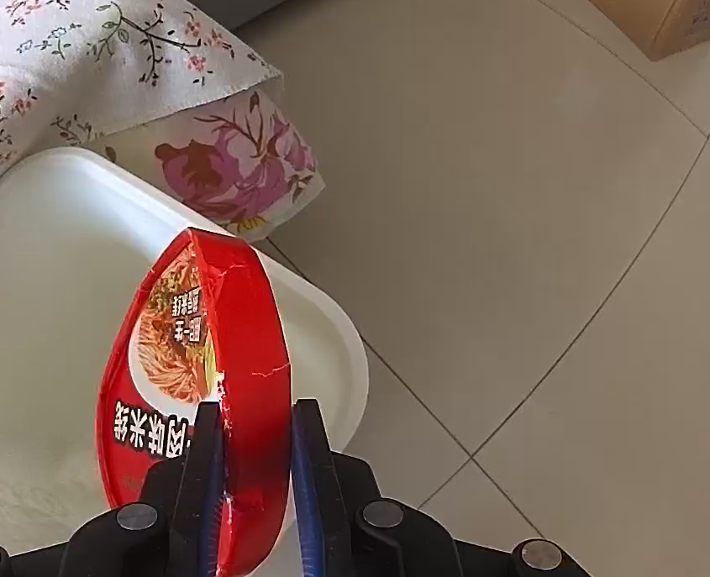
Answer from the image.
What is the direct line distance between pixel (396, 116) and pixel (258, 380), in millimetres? 521 mm
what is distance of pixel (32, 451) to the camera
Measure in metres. 0.325 m
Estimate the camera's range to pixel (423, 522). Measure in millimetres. 79 mm
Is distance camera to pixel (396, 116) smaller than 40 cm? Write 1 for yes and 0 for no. 0
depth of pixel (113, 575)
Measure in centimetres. 5.9 cm
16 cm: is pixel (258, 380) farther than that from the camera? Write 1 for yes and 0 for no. 0
